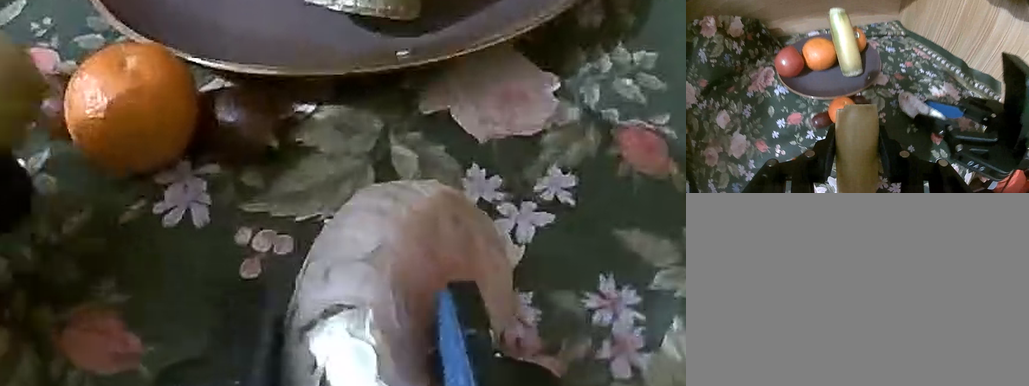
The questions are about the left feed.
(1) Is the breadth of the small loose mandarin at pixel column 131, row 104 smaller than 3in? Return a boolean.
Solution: true
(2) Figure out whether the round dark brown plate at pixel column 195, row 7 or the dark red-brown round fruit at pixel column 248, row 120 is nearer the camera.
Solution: dark red-brown round fruit
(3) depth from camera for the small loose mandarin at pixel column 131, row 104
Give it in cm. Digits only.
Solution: 18.0
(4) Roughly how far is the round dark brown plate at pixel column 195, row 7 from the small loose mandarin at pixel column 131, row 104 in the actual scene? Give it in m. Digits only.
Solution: 0.073
